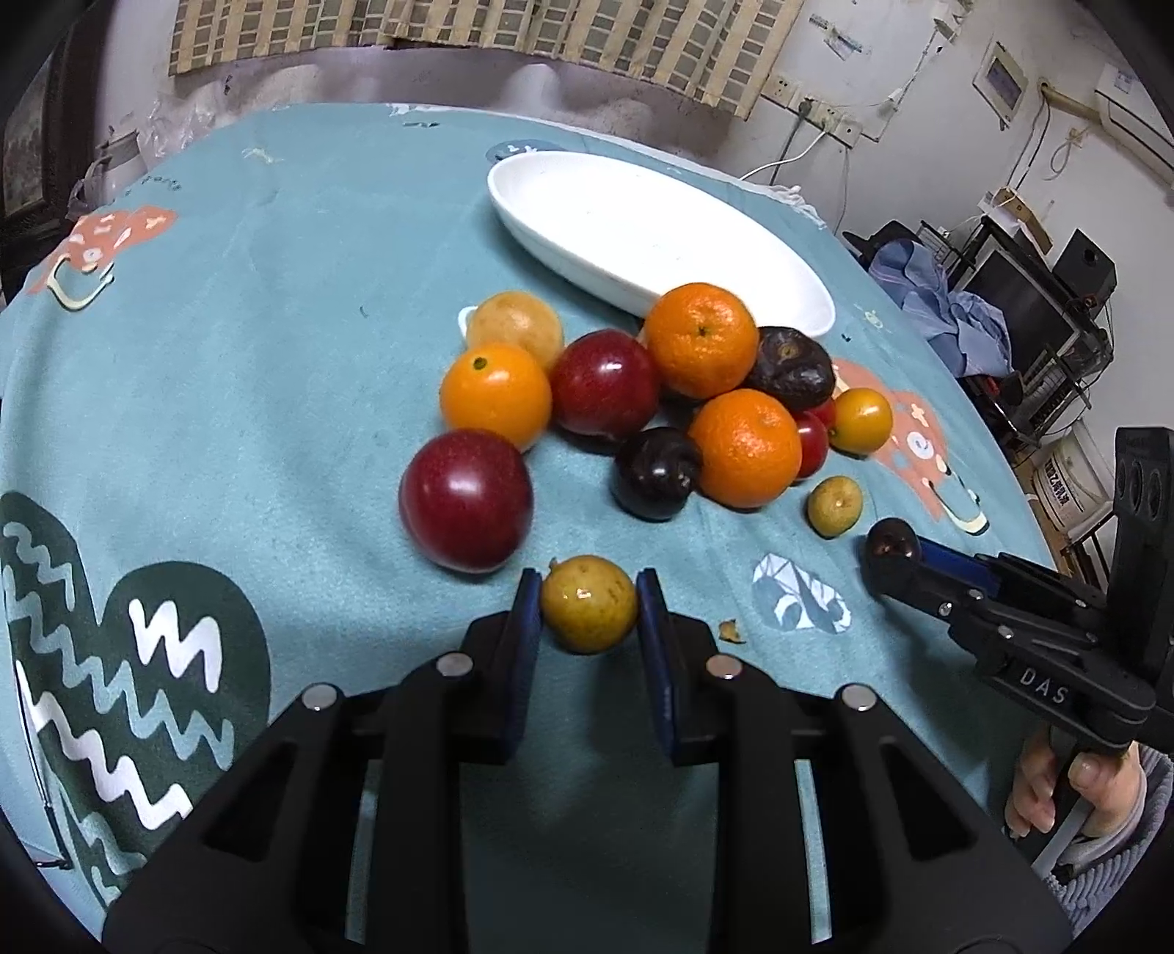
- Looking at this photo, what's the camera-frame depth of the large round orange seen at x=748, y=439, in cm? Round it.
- Close to 15 cm.
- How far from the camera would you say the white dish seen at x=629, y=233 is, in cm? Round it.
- I'd estimate 30 cm.
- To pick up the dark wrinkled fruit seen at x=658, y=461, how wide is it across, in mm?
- 28 mm, roughly.
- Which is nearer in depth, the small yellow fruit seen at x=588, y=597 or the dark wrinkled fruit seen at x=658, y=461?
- I'd say the small yellow fruit.
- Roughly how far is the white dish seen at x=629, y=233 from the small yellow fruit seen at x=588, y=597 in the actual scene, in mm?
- About 281 mm apart.
